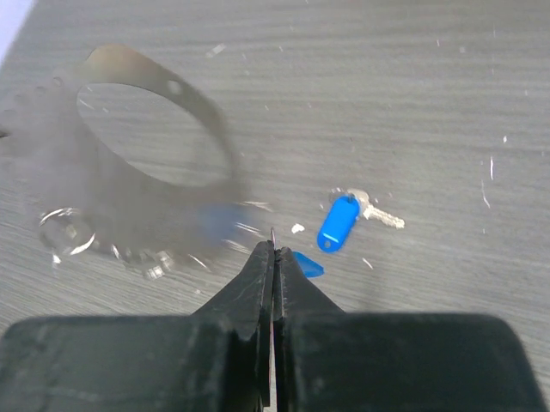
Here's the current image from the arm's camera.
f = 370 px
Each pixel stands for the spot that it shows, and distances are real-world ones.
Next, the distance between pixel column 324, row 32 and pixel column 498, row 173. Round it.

22 centimetres or so.

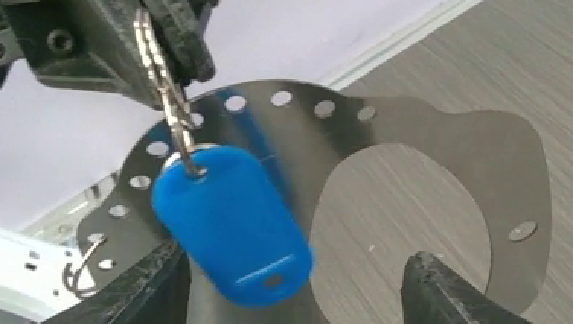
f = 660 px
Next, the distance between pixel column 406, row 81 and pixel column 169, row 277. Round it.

67 centimetres or so.

